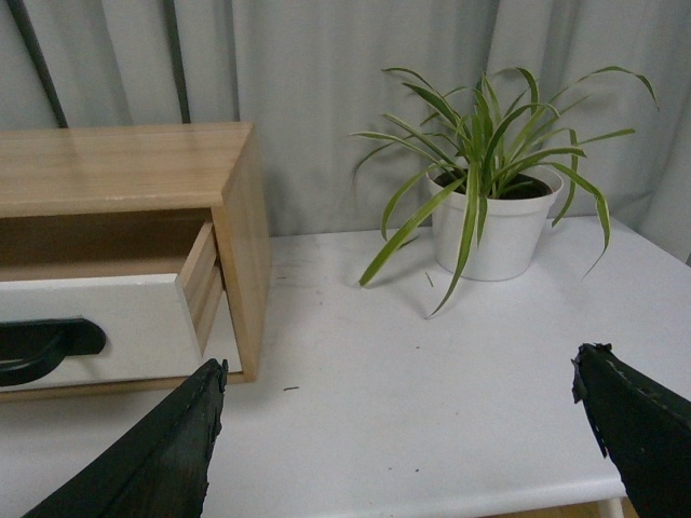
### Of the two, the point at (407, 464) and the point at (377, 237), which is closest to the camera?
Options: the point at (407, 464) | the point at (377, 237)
the point at (407, 464)

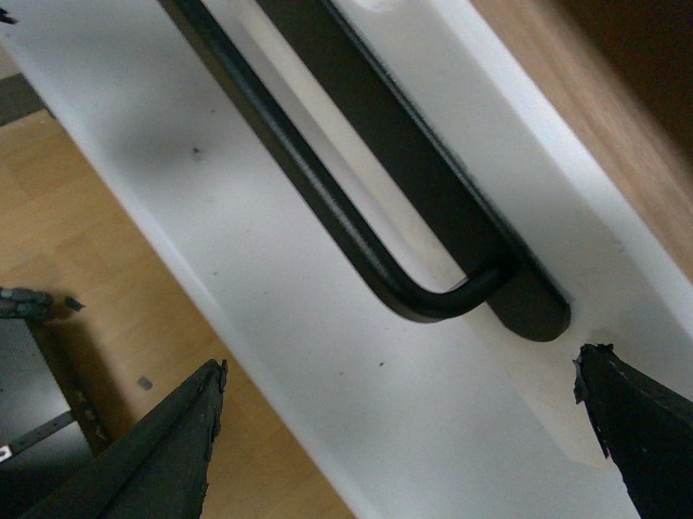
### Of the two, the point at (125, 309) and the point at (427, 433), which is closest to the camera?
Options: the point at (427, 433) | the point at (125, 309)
the point at (427, 433)

